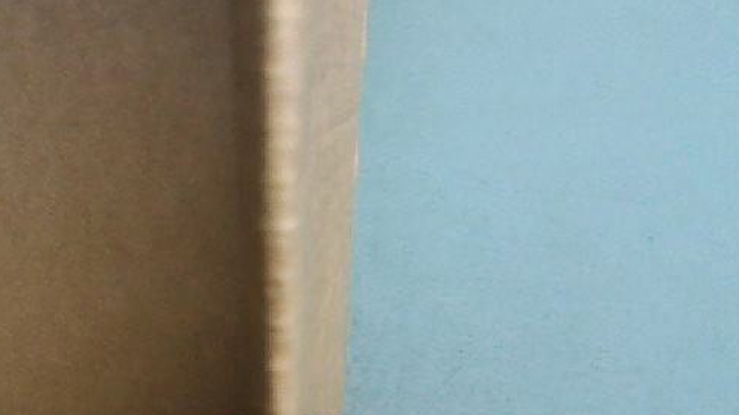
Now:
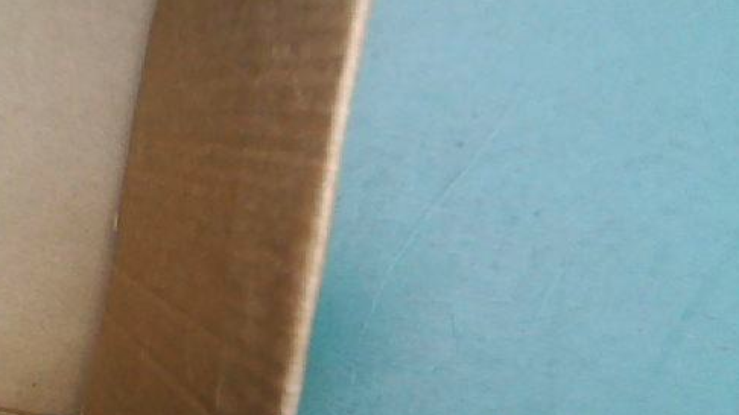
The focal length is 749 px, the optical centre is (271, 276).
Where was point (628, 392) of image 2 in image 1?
out of view
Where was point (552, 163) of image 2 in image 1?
[516, 371]
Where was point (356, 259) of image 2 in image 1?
[394, 414]
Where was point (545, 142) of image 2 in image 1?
[511, 358]
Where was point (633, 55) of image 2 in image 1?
[563, 315]
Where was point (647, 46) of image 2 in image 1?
[571, 311]
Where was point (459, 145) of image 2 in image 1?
[459, 354]
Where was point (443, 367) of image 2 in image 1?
out of view
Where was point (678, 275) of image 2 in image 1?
out of view
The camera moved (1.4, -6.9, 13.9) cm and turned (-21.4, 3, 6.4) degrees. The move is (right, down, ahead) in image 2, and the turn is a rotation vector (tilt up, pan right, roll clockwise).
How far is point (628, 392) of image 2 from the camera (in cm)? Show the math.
Same point in image 1: out of view, so can't triangulate
Depth by eye ≈ 22.6 cm
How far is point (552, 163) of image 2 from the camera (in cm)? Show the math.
Same point in image 1: (516, 371)
Lens distortion: small
With the camera's turn undone = (516, 371) rotated by (21.4, -3, -6.4) degrees = (473, 61)
Disparity in y = 61 - 163 = -102 px
Pixels from centre = 61 - 276 = -215 px
Depth = (focal length × move down - pixels from centre × move ahead) / disparity = (749 × (-6.9) - (-215) × 13.9) / (-102) = (-5168.1 - (-2988.5)) / (-102) = -2179.6 / (-102) = 21.4 cm
